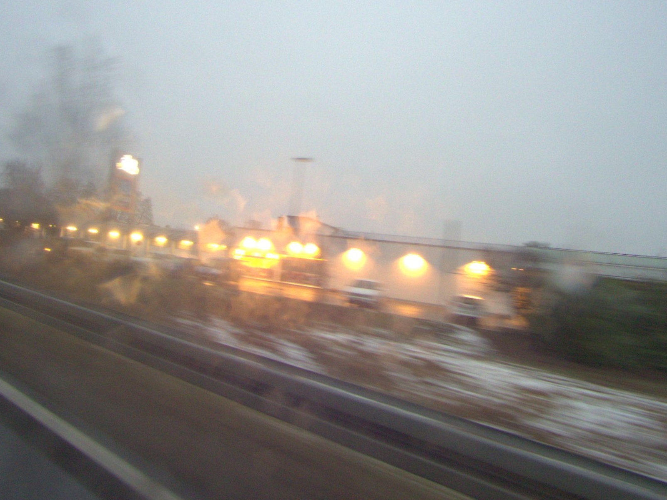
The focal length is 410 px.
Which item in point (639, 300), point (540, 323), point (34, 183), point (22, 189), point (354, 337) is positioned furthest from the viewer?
point (540, 323)

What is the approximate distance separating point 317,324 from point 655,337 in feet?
46.5

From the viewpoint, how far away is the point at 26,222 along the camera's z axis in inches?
446

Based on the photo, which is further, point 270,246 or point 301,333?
point 270,246

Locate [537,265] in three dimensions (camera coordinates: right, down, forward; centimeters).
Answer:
(1051, 76, 2175)

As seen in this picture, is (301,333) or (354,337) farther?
(354,337)

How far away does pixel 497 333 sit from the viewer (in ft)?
68.5

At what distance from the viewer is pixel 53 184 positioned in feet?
34.2

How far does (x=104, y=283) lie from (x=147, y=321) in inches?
120

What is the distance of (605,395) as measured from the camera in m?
12.5

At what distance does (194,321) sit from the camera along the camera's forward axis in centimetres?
1548

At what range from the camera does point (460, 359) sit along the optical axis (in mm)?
15052

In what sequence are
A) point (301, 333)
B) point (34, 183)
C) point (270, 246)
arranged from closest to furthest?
point (34, 183) → point (301, 333) → point (270, 246)

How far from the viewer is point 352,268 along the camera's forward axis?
35485 millimetres

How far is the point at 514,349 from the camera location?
19.2 m

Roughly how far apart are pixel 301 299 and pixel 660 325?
17.4m

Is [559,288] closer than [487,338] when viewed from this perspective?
Yes

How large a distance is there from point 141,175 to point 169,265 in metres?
7.40

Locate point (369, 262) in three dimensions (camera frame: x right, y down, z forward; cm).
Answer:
(297, 102, 3502)

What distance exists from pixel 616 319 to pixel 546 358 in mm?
3656

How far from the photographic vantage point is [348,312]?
71.3ft

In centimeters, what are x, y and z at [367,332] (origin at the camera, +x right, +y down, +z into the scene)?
(147, 344, 1789)

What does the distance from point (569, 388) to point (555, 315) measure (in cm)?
536
